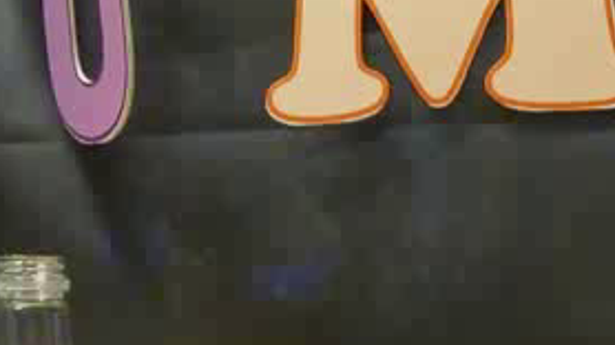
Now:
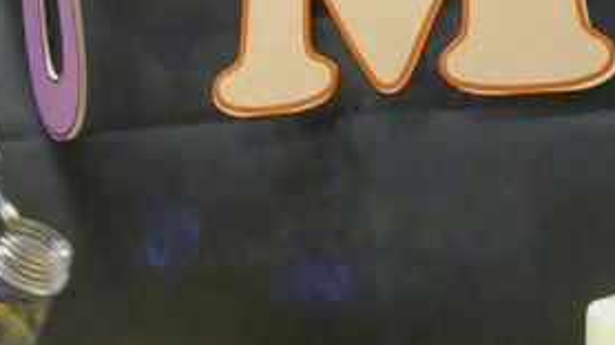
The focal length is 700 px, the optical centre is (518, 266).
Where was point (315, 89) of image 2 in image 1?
[367, 102]
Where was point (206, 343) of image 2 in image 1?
[246, 343]
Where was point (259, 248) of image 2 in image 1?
[304, 251]
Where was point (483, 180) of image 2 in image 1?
[523, 189]
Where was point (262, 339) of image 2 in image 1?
[303, 338]
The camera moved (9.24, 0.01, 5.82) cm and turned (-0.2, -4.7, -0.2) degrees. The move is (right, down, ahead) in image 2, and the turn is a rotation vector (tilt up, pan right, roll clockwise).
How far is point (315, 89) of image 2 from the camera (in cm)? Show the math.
In image 1: (367, 102)
Lens distortion: too large to triangulate
Estimated depth ≈ 61.9 cm
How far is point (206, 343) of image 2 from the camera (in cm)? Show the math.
In image 1: (246, 343)
Lens distortion: too large to triangulate
Estimated depth ≈ 68.9 cm
